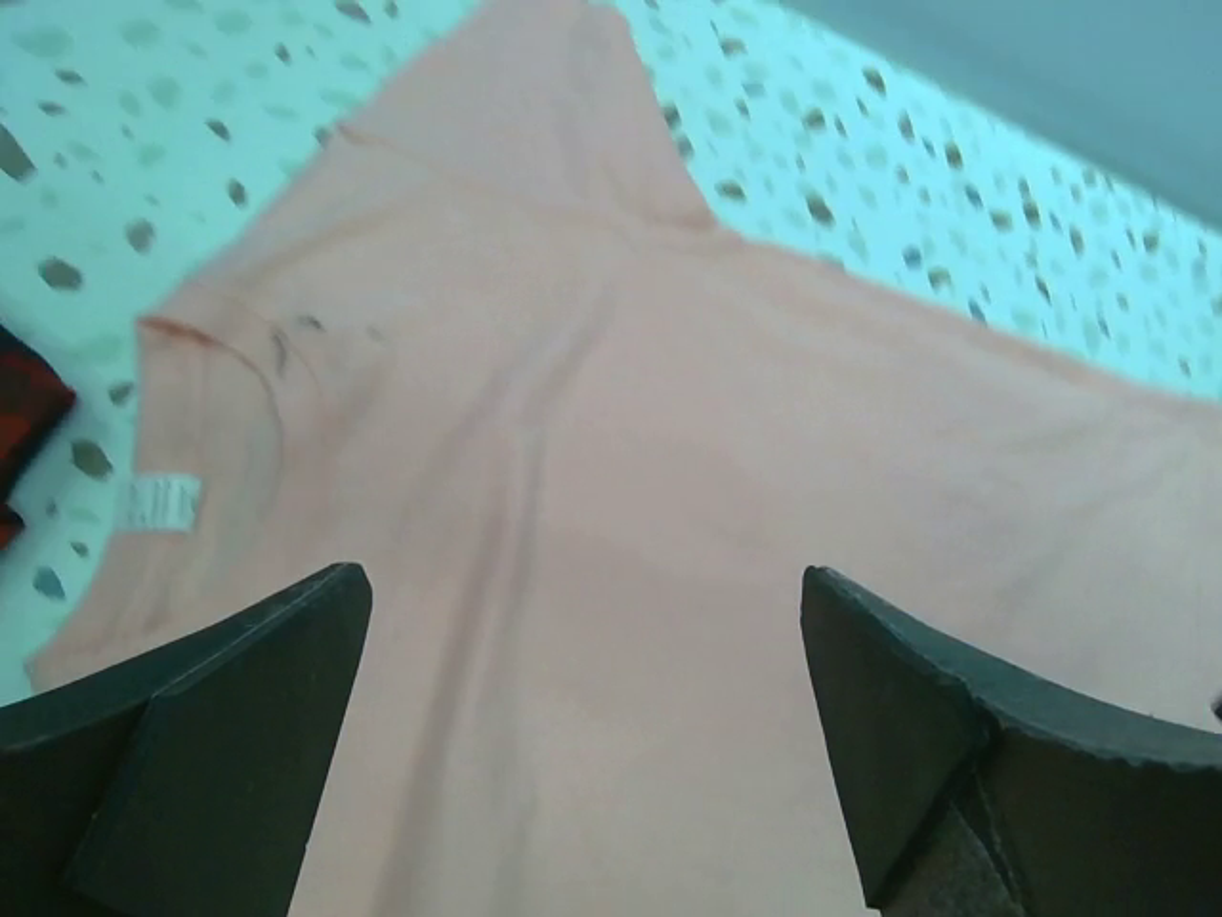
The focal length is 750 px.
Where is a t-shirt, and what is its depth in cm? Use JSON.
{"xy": [489, 371], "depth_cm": 39.0}
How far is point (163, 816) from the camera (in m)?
0.082
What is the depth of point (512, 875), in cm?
33.0
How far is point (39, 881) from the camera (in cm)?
6.5
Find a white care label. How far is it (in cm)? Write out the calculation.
Position in the image: (159, 501)
Endpoints: (158, 529), (160, 474)
Size in pixels = √((160 - 158)² + (529 - 474)²) = 55 px
Real size ≈ 2.5 cm
Distance from the camera = focal length × real size / size in pixels = 750 × 2.5 / 55 = 34.1 cm
